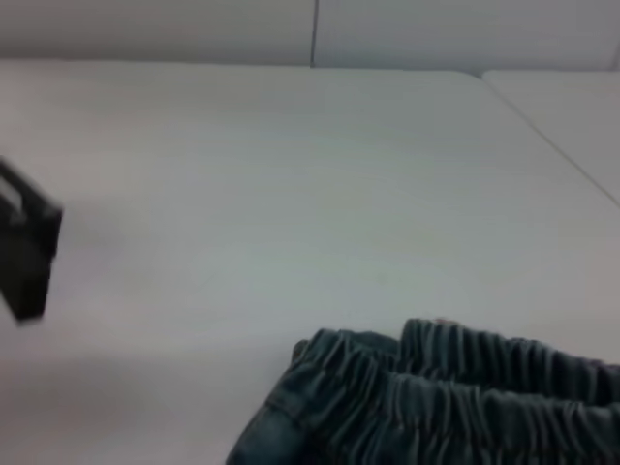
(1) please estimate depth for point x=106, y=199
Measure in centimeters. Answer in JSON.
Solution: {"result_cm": 41.1}
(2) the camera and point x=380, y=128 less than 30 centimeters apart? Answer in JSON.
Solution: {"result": false}
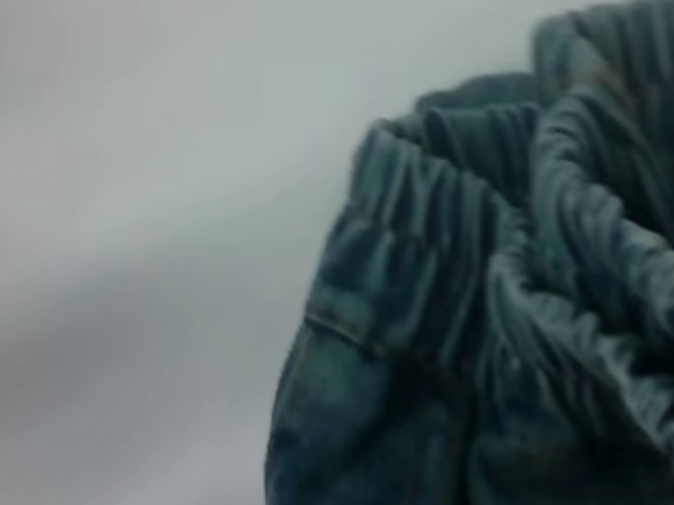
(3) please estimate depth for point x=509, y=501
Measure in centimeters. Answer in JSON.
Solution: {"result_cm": 24.6}
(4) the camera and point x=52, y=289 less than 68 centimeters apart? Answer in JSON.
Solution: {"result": true}
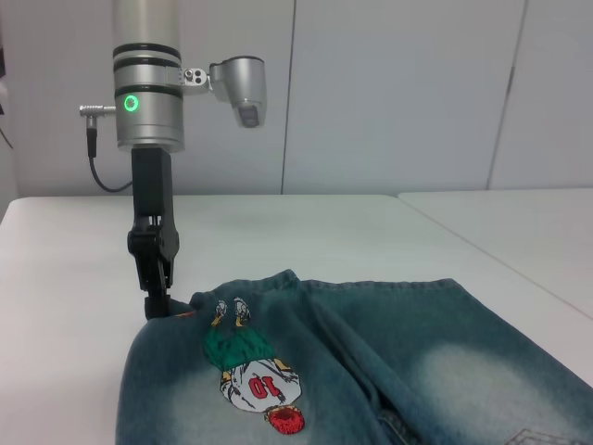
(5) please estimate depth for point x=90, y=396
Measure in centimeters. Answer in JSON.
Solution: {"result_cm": 40.8}
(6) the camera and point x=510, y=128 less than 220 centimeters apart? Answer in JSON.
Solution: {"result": true}
